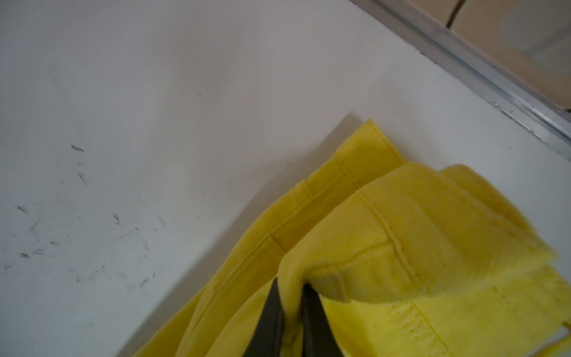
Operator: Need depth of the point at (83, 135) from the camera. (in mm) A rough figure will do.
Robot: 170
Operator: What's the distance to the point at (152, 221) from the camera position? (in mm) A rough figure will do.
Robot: 160
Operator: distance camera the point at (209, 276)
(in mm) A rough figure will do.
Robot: 154
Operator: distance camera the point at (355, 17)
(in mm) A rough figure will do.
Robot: 155
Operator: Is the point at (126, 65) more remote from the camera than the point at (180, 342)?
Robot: Yes
